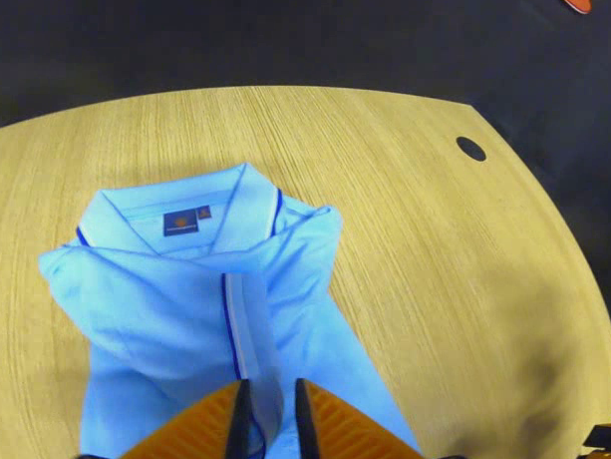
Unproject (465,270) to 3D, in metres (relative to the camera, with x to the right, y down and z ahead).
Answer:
(0.165, 0.044, 0.296)

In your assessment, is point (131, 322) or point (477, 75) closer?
point (131, 322)

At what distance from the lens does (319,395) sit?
126mm

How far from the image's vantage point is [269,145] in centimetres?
34.1

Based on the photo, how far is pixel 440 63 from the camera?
1.302 feet

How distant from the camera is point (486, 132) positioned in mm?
482

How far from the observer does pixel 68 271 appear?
17.8cm

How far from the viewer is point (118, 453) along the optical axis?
0.445ft

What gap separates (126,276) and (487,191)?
0.426 meters

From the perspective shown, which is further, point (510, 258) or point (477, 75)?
point (477, 75)

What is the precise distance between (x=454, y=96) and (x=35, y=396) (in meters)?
0.713

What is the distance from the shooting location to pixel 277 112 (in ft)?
1.250

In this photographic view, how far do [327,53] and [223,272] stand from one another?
0.334 meters

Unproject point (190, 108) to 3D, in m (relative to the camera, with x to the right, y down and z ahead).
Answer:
(-0.140, -0.177, 0.359)

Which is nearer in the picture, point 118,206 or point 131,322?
point 131,322

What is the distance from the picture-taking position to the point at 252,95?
15.53 inches

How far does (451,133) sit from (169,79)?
409mm

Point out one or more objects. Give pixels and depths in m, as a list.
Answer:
- light blue shirt (173,306): 0.195 m
